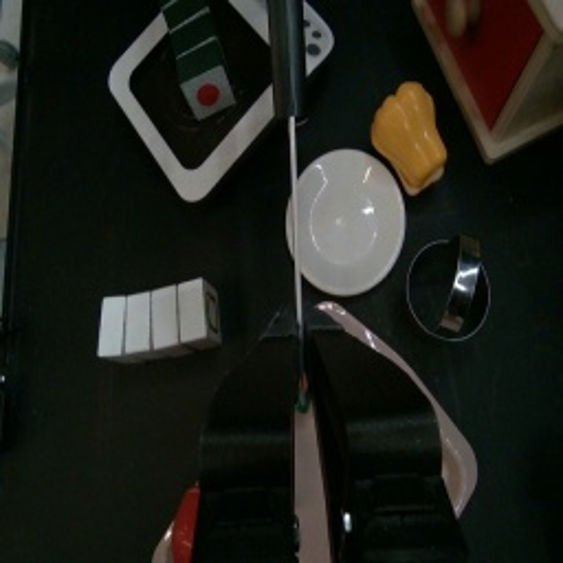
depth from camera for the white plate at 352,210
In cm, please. 30.2cm
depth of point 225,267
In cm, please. 31.7cm
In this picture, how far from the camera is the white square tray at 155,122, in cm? 32.9cm
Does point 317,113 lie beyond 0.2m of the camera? yep
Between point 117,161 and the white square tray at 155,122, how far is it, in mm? 65mm
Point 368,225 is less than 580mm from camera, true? yep
